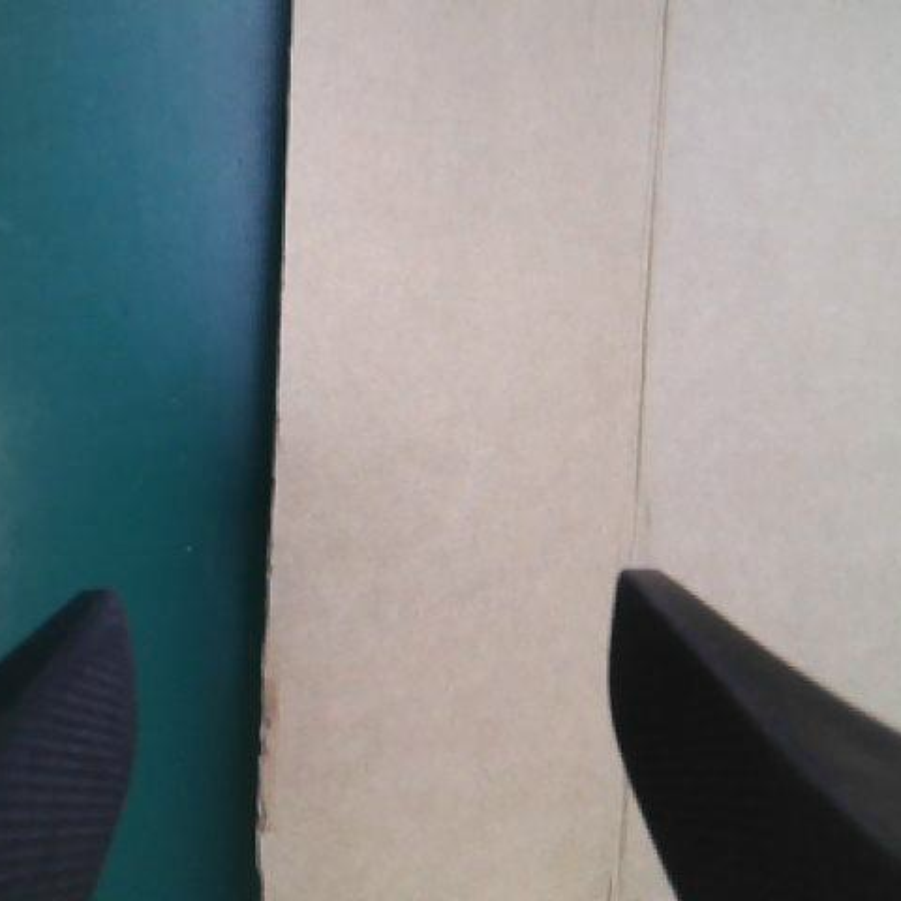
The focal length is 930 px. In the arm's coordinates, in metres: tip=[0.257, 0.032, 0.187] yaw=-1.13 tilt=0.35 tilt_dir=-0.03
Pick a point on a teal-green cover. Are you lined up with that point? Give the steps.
Teal-green cover: at (14, 282)
Going straight down, the gripper lands at: (290, 509)
Gap right in the image ≈ -0.064 m
Gap up in the image ≈ 0.059 m
Image right, in the arm's axes = (cos(yaw), sin(yaw)) = (cos(-1.13), sin(-1.13)) = (0.427, -0.904)
Image up, in the arm's axes = (-sin(yaw), cos(yaw)) = (0.904, 0.427)
Move = gap right · image right + gap up · image up = -0.064 · (0.427, -0.904) + 0.059 · (0.904, 0.427) = (0.026, 0.083) m
New position = tip + move = (0.257, 0.032) + (0.026, 0.083) = (0.283, 0.115) m
Length of the move = √(0.026² + 0.083²) = 0.087 m
Lined up (within 0.02 m)? 0.087 ≥ 0.02, so no
